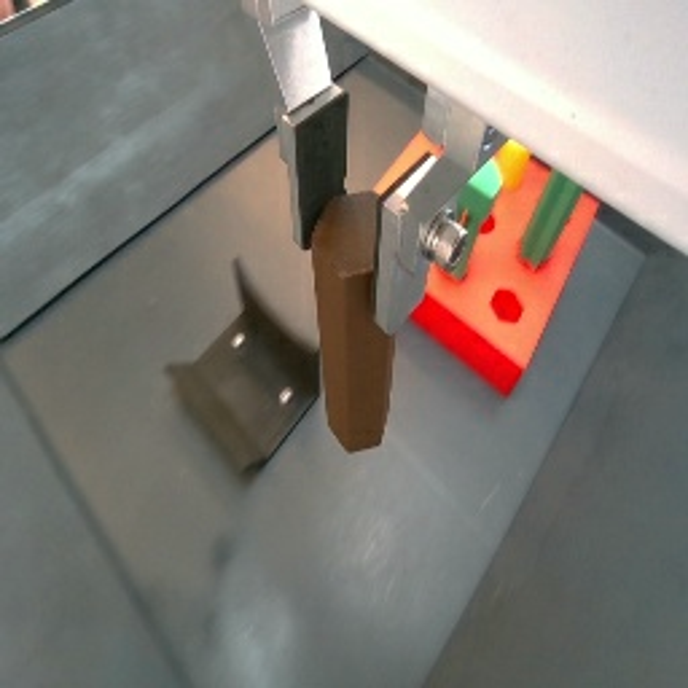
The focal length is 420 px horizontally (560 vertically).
[INFO] larger camera distance the spot at (640, 286) or the spot at (396, 479): the spot at (640, 286)
[INFO] the spot at (380, 157) minus the spot at (589, 517) depth: 0.260 meters
[INFO] farther of the spot at (525, 407) and the spot at (385, 401): the spot at (525, 407)
[INFO] est. distance the spot at (385, 401) to the spot at (589, 517): 0.274 meters
[INFO] measured distance the spot at (396, 479) to the spot at (640, 286): 0.368 meters
[INFO] distance between the spot at (98, 640) and the spot at (380, 157): 0.542 meters
